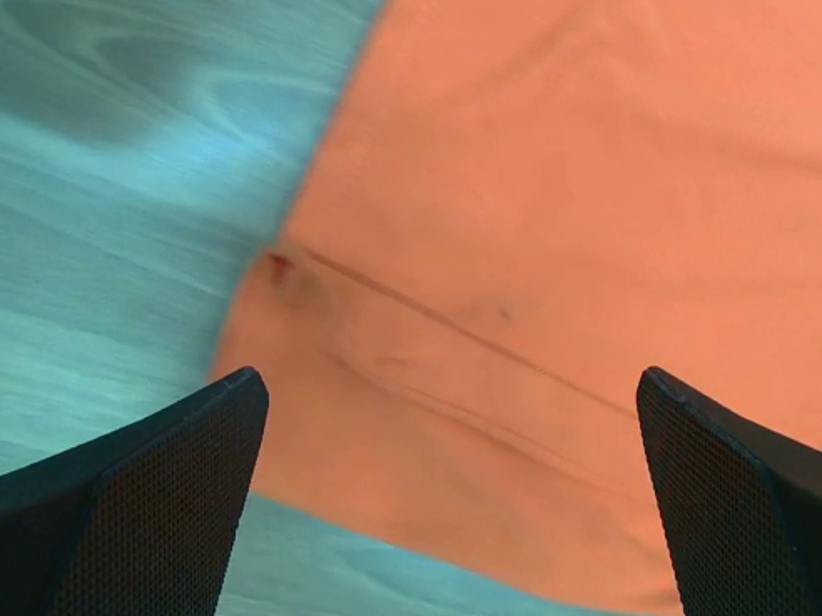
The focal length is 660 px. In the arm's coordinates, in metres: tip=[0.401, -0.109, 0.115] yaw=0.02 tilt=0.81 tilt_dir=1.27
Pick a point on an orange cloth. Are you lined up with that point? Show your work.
Orange cloth: at (684, 134)
Going straight down, the gripper lands at: (375, 322)
Offset right in the picture ≈ 0.127 m
Offset up in the picture ≈ 0.071 m
Picture right, in the arm's axes = (cos(yaw), sin(yaw)) = (cos(0.02), sin(0.02)) = (1.000, 0.020)
Picture up, in the arm's axes = (-sin(yaw), cos(yaw)) = (-0.020, 1.000)
Move = offset right * picture right + offset up * picture up = 0.127 * (1.000, 0.020) + 0.071 * (-0.020, 1.000) = (0.126, 0.074) m
Target = tip + move = (0.401, -0.109) + (0.126, 0.074) = (0.527, -0.035) m
Distance to move = sqrt(0.126^2 + 0.074^2) = 0.146 m
Lined up (within 0.02 m)? 0.146 >= 0.02, so no
